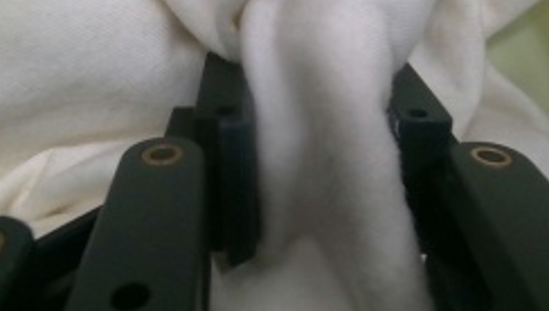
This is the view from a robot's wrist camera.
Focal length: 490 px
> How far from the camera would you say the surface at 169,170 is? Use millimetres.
That's 76 millimetres.
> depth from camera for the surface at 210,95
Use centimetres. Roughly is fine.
Somewhere near 9 centimetres.
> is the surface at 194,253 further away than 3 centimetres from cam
yes
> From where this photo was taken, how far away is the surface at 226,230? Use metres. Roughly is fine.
Approximately 0.09 metres.
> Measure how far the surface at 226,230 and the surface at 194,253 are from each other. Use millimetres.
I get 31 millimetres.
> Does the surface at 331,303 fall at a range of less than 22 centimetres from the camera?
yes
